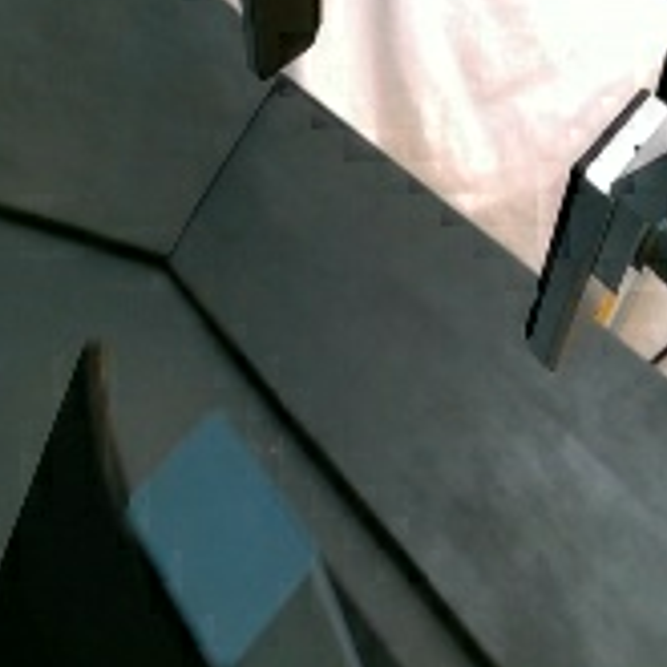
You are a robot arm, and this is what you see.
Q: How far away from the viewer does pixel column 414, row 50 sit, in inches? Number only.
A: 26.0
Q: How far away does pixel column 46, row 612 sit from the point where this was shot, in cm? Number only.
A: 16.8
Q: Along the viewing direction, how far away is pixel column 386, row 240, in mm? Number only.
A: 494
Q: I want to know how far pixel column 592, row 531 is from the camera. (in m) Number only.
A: 0.356
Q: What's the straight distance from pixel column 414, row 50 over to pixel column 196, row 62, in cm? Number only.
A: 24.1
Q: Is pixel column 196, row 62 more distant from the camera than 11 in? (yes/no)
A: yes
